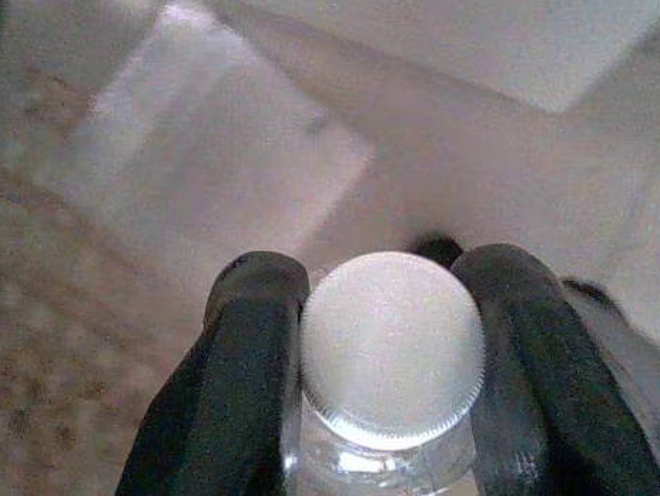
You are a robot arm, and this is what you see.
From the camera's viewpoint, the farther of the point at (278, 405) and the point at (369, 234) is the point at (369, 234).
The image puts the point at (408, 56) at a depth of 23.1 inches.
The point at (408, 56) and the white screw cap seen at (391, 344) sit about 21.8 inches from each other.
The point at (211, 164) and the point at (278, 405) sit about 24.9 inches from each other.
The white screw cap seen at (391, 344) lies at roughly 3.1 inches from the camera.
